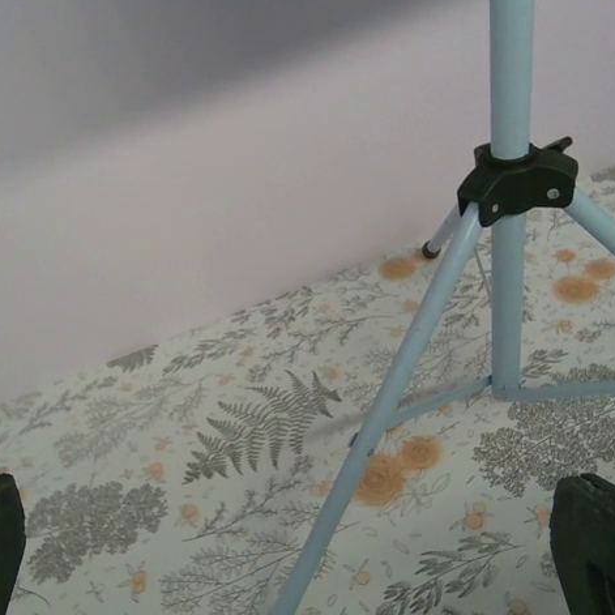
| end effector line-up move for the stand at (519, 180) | 121 mm to the right, 4 mm up |
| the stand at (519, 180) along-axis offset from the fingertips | 222 mm |
